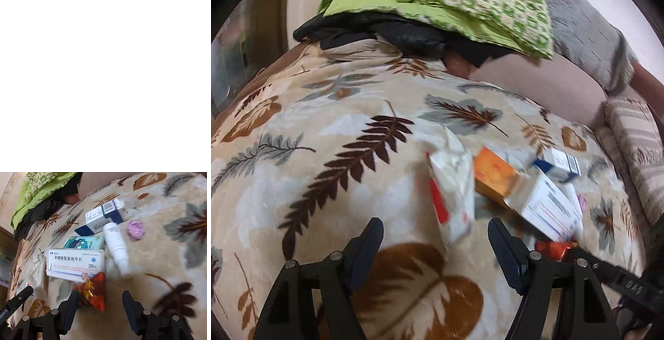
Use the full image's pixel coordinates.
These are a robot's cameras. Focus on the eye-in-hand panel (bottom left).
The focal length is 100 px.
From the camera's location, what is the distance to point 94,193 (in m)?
0.38

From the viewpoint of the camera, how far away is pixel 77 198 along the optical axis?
0.46 meters

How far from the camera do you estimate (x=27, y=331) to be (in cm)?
4.1

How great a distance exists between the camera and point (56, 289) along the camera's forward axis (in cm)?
19.5

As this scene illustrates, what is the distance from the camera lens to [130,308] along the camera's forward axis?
8.1 centimetres

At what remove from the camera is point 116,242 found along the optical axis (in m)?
0.15

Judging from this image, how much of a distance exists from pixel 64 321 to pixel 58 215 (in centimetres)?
50.5

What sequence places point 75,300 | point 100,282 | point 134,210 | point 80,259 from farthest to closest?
1. point 134,210
2. point 80,259
3. point 100,282
4. point 75,300

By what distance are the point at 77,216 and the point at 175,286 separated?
331 mm

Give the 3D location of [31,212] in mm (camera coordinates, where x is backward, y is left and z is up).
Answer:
(-423, 389, 251)

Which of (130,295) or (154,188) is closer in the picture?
(130,295)

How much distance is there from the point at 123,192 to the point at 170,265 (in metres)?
0.25

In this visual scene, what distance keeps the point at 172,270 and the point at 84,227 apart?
0.17 meters

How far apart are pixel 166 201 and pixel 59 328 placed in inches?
10.25

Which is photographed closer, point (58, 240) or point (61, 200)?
point (58, 240)

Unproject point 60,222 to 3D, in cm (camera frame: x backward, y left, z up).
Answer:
(-39.2, 18.2, 14.7)

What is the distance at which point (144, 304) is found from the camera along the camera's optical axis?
10.5cm

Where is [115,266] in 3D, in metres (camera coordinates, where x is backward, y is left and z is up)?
(-0.155, -0.018, -0.016)

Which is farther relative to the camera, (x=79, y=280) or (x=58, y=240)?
(x=58, y=240)

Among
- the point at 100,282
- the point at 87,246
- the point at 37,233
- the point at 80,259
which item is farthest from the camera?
the point at 37,233

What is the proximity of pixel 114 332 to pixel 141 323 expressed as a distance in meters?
0.06

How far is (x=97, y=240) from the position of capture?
0.583 feet

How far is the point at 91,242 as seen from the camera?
0.18 meters
